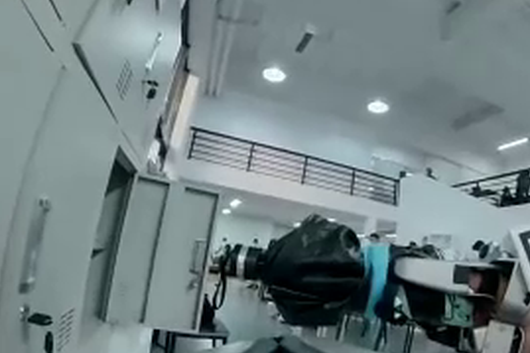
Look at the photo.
In reality, the umbrella is 12.1 cm wide.
The umbrella appears at a camera distance of 32.5 cm.
The depth of the open door is 81.5 cm.
